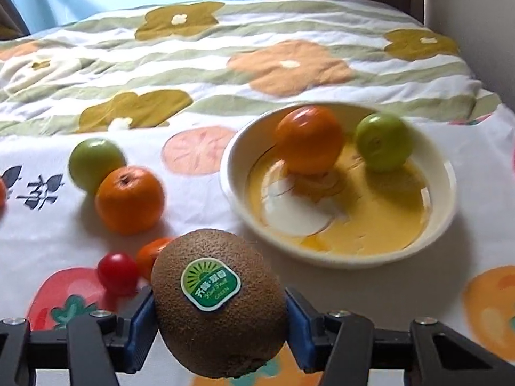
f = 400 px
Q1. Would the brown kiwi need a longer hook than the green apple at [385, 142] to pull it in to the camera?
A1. no

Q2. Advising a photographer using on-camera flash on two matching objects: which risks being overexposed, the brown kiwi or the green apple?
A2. the brown kiwi

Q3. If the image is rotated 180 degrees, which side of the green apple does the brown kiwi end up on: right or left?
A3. right

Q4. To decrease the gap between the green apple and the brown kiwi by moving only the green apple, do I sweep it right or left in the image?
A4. left

